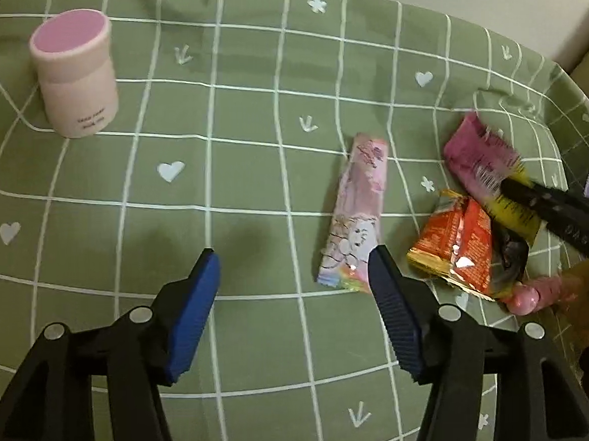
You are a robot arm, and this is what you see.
[request] If this shot were printed on clear film and looked at from the front, would the pink wrapper located at column 359, row 211 appear on the right or left of the red wrapper located at column 457, row 246?
[reply] Left.
[request] Is the strip of image to the left of the red wrapper located at column 457, row 246 narrower than the strip to its right?
[reply] No.
